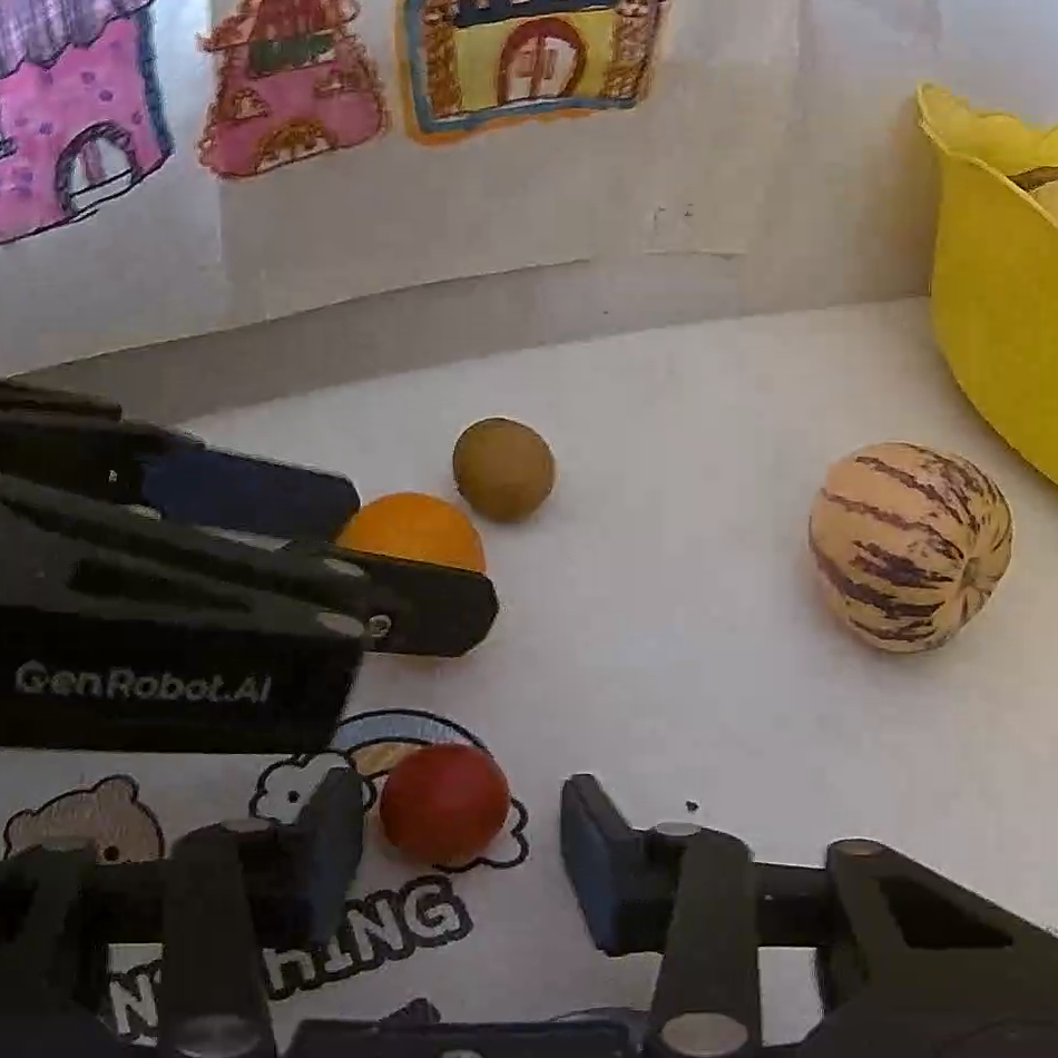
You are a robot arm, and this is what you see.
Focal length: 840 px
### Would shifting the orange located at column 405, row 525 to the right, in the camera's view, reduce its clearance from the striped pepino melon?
yes

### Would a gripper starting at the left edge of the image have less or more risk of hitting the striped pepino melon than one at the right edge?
less

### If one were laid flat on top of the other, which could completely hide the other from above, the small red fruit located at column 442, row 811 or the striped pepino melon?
the striped pepino melon

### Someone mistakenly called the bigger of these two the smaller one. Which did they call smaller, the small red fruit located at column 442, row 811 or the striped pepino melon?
the striped pepino melon

